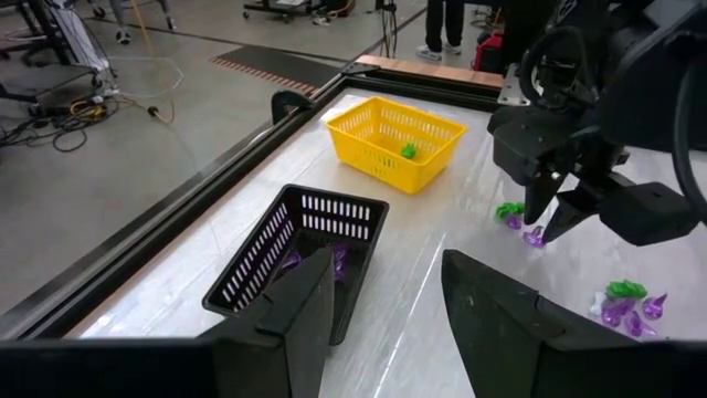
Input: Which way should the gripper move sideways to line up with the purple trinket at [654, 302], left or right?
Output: right
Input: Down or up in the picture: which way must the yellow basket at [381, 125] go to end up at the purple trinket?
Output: down
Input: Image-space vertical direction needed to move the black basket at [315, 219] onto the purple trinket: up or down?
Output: down
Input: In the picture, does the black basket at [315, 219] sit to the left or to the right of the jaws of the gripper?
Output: left
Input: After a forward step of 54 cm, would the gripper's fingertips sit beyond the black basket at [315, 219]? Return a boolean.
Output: true
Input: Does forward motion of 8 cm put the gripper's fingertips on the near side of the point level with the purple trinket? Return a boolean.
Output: true
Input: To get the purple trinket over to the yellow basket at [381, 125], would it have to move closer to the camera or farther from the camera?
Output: farther
